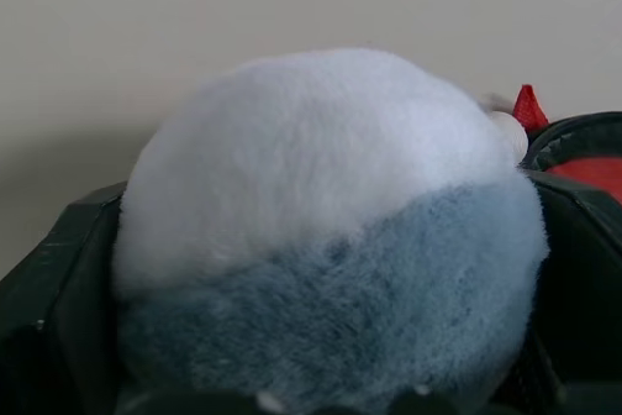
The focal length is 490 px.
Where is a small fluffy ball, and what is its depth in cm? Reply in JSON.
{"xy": [323, 232], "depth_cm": 6.2}
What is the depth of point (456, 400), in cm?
6.3
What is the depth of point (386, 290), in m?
0.06
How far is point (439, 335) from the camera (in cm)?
6.2
